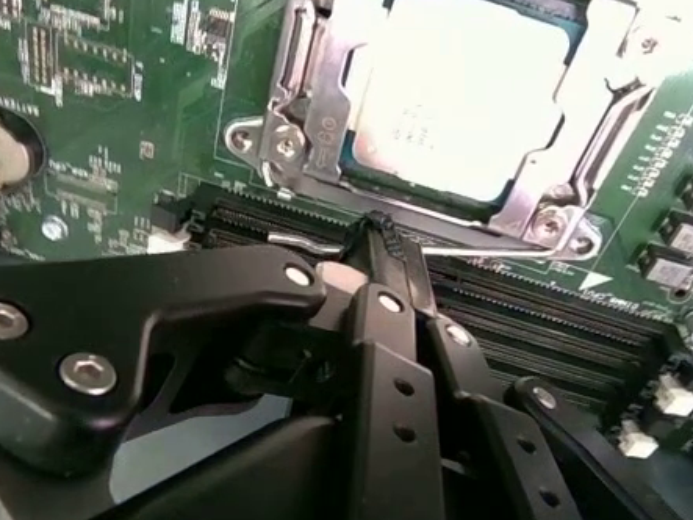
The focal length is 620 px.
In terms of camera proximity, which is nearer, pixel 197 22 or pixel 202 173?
pixel 197 22

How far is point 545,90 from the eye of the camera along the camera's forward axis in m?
0.14

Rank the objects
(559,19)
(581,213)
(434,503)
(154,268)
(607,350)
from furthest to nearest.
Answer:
1. (607,350)
2. (581,213)
3. (559,19)
4. (154,268)
5. (434,503)

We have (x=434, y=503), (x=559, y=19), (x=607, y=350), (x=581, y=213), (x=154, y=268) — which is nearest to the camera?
(x=434, y=503)

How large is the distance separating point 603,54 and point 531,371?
96 mm

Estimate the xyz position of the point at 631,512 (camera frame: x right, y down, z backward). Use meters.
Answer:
(0.046, 0.041, -0.097)

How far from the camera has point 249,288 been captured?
0.10 m

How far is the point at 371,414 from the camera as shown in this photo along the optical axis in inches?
3.30

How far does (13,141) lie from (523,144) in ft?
0.44

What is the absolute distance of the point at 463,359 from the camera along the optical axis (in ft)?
0.40

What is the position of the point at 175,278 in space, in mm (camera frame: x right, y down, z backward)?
(-27, 3, -97)

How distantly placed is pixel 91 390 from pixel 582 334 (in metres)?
0.15

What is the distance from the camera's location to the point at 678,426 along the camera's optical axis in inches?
7.89

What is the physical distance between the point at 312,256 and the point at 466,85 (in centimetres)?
6.4

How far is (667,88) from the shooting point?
144 millimetres

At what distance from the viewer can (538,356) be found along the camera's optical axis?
0.19 m

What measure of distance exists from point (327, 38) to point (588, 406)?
0.14 metres

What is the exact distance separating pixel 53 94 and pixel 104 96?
0.047 feet

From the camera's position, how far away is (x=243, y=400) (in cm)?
11.3

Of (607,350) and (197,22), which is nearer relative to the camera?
(197,22)

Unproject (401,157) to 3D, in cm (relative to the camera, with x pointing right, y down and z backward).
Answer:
(1.3, -2.5, -15.4)

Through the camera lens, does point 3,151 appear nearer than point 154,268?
No

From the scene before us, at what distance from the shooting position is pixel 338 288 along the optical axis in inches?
5.03
